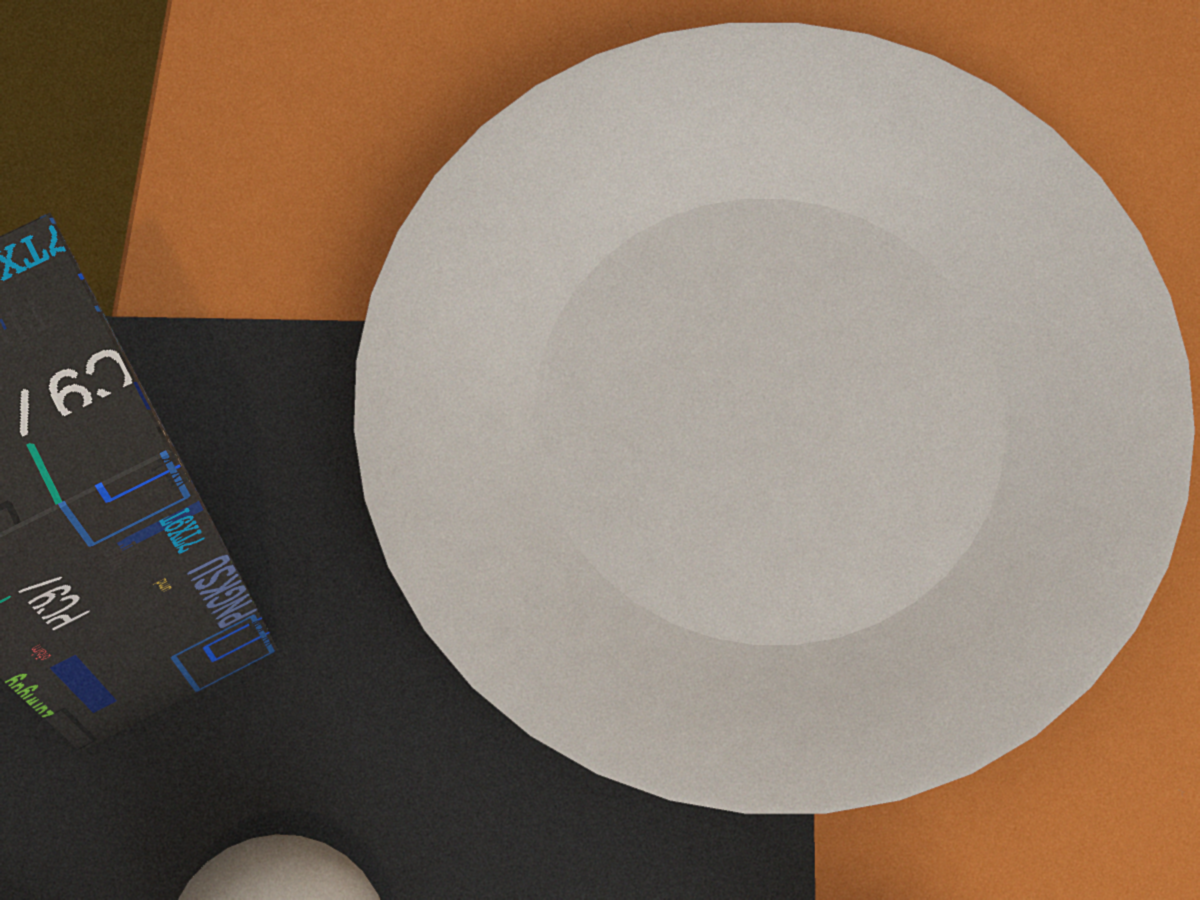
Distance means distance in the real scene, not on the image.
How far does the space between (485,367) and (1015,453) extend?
0.17 metres

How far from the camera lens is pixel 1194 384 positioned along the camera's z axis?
2.467 ft

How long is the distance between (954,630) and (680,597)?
86 millimetres

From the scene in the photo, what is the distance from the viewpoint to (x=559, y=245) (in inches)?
29.75

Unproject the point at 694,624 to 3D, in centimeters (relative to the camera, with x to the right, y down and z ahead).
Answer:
(3.0, 5.5, 72.0)

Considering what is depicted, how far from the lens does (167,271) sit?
76.1 cm

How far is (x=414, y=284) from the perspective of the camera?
0.74 meters

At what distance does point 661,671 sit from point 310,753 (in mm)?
111

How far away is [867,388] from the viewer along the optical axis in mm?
745

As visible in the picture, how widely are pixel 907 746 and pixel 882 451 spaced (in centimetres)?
9.9

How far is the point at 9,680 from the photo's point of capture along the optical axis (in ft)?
2.02

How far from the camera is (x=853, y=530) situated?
0.73 meters

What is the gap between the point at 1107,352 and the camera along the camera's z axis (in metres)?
0.74

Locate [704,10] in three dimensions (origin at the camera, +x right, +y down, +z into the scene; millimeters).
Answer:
(36, -152, 794)

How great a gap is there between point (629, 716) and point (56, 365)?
23.4cm

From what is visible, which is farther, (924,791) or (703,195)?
(703,195)

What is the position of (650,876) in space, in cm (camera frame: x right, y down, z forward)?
(1.5, 13.0, 69.9)

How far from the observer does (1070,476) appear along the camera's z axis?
28.72 inches

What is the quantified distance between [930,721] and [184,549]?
0.785 feet
